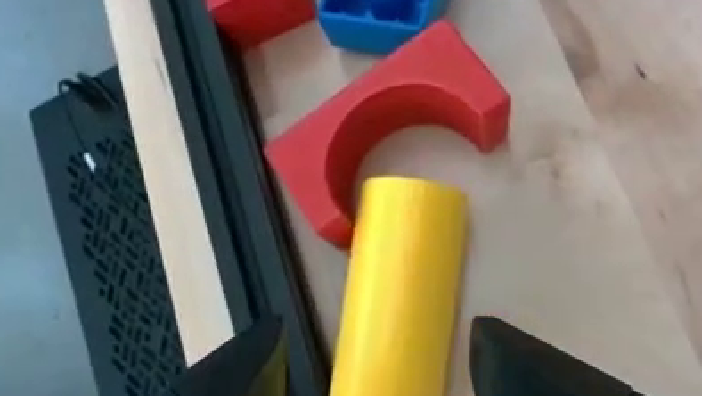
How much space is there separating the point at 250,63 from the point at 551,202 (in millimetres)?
107

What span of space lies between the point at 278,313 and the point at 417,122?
7.0 centimetres

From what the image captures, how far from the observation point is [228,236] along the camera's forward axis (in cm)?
16.5

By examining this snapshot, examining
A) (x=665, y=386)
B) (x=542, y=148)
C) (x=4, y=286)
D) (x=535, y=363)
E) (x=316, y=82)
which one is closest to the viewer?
(x=535, y=363)

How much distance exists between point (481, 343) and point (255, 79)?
0.131 metres

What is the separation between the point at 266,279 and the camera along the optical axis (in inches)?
6.38

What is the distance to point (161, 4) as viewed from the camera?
0.621 feet

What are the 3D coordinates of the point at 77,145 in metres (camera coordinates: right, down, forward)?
(-0.257, -0.049, 0.532)

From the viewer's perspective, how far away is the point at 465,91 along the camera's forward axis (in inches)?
5.86

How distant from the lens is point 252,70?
196 mm

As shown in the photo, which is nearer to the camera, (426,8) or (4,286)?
(426,8)

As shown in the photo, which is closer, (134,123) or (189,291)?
(189,291)

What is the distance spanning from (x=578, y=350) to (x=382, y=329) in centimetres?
5.6

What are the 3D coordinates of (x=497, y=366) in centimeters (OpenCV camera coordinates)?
(2.2, 2.6, 8.7)

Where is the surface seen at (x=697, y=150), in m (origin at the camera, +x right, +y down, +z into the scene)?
(0.094, -0.013, 0.161)

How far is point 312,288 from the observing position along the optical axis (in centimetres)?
17.4

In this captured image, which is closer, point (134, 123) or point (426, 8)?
point (426, 8)

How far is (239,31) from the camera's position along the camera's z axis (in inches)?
7.44

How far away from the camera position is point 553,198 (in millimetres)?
166

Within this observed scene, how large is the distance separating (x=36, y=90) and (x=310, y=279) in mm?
1346

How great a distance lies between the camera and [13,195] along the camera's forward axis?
1.245 metres

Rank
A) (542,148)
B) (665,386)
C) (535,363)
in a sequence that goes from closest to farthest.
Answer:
(535,363), (665,386), (542,148)
